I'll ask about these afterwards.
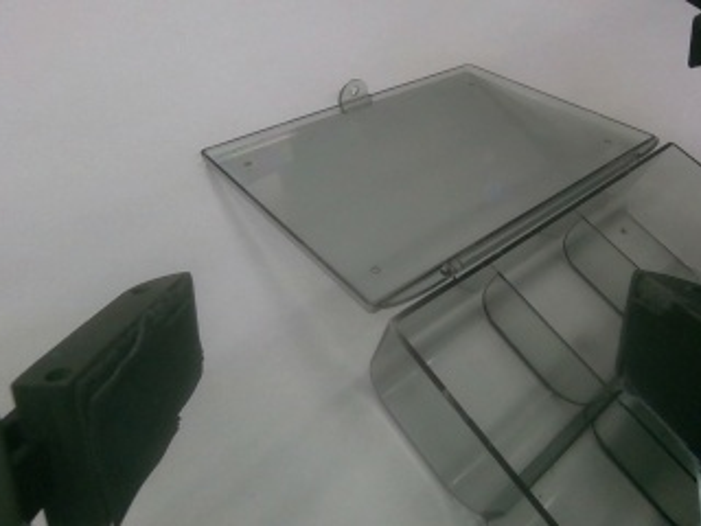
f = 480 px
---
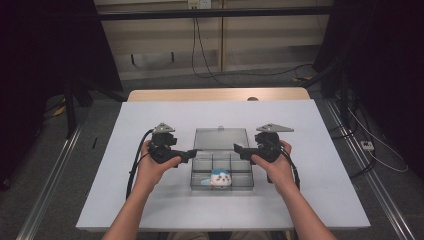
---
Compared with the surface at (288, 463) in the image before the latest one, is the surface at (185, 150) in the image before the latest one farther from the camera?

yes

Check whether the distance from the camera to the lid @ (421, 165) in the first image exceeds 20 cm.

yes

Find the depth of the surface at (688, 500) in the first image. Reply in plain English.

The surface at (688, 500) in the first image lies at roughly 17.4 cm from the camera.

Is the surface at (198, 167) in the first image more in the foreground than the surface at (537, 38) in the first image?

yes

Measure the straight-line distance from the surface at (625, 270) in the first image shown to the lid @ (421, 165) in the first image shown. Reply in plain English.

The distance of the surface at (625, 270) in the first image shown from the lid @ (421, 165) in the first image shown is about 11.4 cm.

